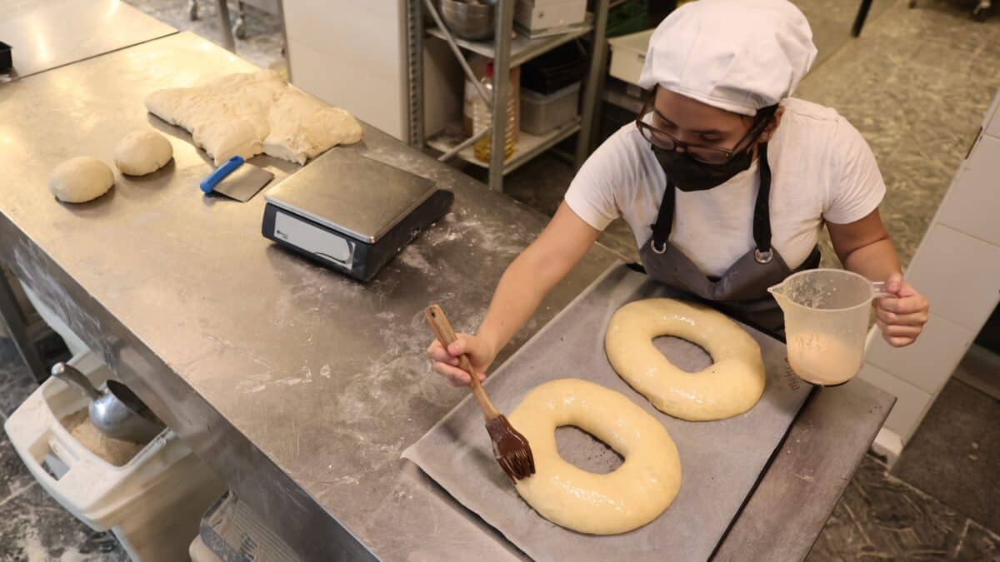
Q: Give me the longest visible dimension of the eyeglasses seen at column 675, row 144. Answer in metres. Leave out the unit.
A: 0.13
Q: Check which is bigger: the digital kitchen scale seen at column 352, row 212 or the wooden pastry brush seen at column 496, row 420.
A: digital kitchen scale
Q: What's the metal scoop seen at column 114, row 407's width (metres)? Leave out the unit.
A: 0.09
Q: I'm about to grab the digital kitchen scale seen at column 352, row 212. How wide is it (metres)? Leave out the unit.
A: 0.21
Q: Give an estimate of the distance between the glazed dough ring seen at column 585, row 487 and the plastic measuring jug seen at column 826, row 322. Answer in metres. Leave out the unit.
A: 0.38
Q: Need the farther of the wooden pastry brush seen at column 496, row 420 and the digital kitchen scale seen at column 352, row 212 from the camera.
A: digital kitchen scale
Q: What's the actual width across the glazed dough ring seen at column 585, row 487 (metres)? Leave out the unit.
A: 0.22
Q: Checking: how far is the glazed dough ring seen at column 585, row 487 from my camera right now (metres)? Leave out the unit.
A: 1.21
